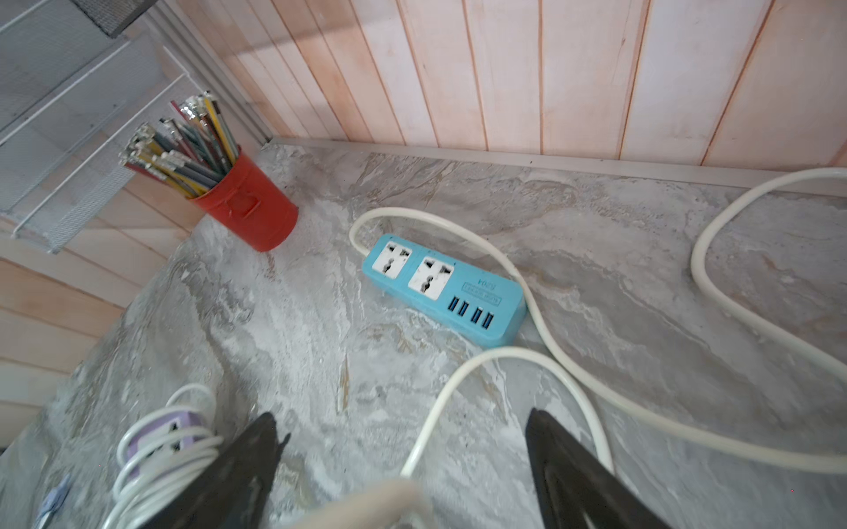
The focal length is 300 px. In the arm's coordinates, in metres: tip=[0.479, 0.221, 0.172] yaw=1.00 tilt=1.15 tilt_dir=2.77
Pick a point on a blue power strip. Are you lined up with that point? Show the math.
Blue power strip: pixel (460, 294)
Where the gripper would land if it went straight down: (496, 468)
Offset right in the image ≈ -0.006 m
Offset up in the image ≈ 0.114 m
Image right, in the arm's axes = (cos(yaw), sin(yaw)) = (cos(1.00), sin(1.00)) = (0.540, 0.841)
Image up, in the arm's axes = (-sin(yaw), cos(yaw)) = (-0.841, 0.540)
Move = offset right × image right + offset up × image up = -0.006 × (0.540, 0.841) + 0.114 × (-0.841, 0.540) = (-0.099, 0.057) m
Goal = tip + move = (0.479, 0.221) + (-0.099, 0.057) = (0.380, 0.278) m
Length of the move = √((-0.099)² + 0.057²) = 0.114 m
Lined up (within 0.02 m)? 0.114 ≥ 0.02, so no
